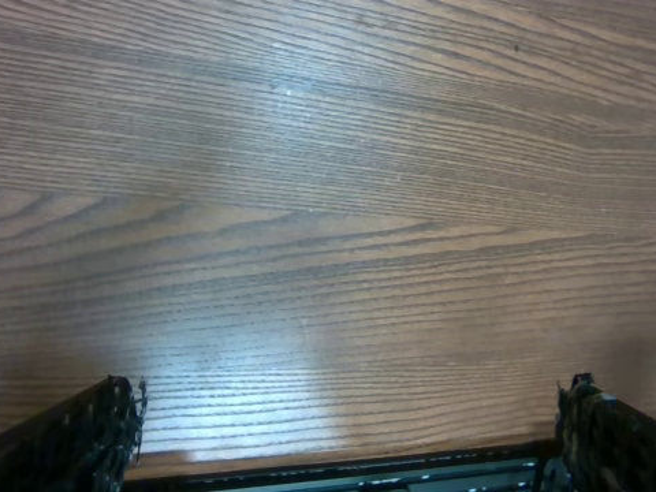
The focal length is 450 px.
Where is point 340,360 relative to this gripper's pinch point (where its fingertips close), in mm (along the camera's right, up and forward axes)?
(6, -55, 253)

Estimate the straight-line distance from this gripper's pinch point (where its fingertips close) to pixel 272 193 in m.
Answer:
0.229

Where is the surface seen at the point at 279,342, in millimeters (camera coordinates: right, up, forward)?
(-36, -72, 334)

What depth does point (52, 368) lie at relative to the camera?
302 mm

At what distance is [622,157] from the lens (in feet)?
1.200

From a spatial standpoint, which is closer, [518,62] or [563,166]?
[518,62]

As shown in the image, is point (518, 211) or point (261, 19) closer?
point (261, 19)

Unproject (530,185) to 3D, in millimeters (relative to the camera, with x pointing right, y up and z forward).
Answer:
(166, 50, 352)

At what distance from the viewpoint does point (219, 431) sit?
338mm

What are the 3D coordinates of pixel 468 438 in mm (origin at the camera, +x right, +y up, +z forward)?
(127, -174, 393)

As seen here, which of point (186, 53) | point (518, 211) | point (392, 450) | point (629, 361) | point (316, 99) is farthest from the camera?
point (629, 361)

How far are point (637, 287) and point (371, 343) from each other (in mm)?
267

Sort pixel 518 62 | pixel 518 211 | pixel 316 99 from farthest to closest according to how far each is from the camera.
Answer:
pixel 518 211 > pixel 518 62 > pixel 316 99

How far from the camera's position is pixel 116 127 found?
0.280 m

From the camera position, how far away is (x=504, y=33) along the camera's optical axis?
320 millimetres

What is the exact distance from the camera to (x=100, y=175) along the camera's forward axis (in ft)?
0.930

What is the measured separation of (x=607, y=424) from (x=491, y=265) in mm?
294

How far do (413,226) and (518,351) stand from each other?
0.159 m

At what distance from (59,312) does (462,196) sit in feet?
0.962

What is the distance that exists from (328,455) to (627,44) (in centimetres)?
41.6

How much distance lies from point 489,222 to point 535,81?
0.114 m

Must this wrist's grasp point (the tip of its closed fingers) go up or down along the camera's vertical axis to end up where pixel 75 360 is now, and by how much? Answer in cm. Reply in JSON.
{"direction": "down", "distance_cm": 4.2}

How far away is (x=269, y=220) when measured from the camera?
312 mm

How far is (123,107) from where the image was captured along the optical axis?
0.278 meters

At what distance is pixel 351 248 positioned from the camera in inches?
12.99

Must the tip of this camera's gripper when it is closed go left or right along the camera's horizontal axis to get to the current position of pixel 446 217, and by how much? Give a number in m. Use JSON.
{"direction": "right", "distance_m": 0.087}

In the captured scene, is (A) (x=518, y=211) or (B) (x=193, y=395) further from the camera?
(A) (x=518, y=211)
